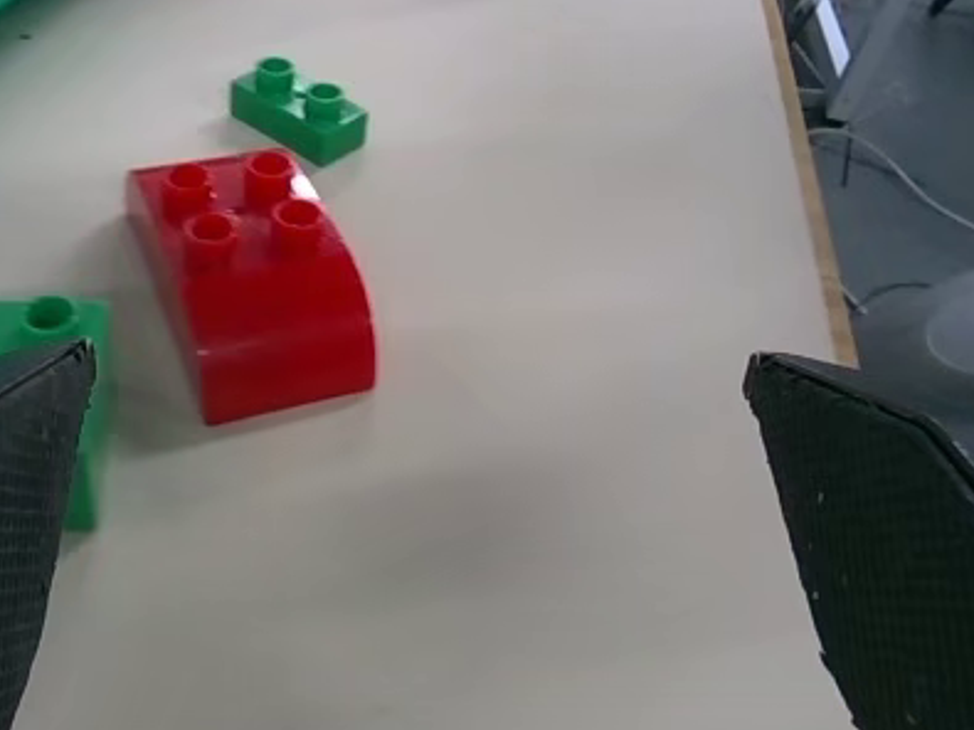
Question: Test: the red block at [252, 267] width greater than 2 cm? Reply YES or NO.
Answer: YES

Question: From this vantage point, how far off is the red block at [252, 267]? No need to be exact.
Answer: Somewhere near 0.16 m.

